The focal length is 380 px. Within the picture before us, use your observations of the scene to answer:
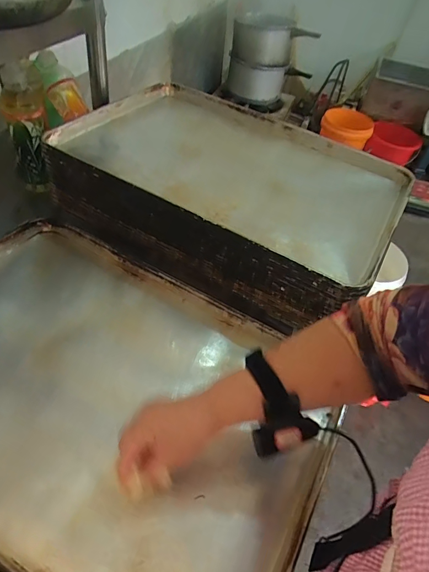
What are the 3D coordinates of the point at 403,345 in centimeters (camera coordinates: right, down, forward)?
(16.1, 5.1, 32.3)

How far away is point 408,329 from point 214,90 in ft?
7.673

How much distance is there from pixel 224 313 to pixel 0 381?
32.1 centimetres

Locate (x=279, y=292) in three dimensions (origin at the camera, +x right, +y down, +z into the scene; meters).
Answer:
(0.096, 0.009, 0.564)

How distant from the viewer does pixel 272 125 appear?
819mm

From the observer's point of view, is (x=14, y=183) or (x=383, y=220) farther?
(x=14, y=183)

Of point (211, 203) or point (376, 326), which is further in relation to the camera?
point (211, 203)

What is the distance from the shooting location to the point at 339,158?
0.801 meters

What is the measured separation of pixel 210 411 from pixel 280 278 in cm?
24.0

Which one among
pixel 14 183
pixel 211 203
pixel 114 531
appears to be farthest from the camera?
pixel 14 183

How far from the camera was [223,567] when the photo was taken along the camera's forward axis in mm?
390

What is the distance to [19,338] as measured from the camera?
1.784 ft

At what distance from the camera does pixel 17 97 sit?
644mm

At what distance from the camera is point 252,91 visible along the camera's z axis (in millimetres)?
2246

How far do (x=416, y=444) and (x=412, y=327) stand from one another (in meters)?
1.179

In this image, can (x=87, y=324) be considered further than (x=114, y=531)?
Yes

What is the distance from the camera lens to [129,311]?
58.1cm

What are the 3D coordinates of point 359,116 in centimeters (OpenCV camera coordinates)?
(91.4, -106.6, 238.9)

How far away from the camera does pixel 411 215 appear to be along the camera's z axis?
92.71 inches

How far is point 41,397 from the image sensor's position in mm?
476

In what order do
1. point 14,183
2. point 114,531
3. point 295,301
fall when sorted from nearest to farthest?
point 114,531 → point 295,301 → point 14,183

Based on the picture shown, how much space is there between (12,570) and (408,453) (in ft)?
4.138

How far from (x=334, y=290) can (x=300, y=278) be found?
47mm
